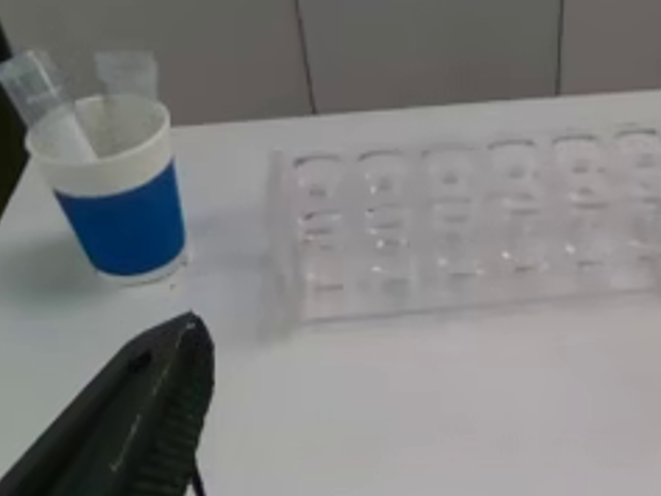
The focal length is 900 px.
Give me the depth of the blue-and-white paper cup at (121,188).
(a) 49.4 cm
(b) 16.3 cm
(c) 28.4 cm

(a)

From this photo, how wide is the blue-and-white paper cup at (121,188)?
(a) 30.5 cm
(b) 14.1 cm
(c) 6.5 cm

(c)

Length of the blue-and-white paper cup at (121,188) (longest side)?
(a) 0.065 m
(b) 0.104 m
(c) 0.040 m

(b)

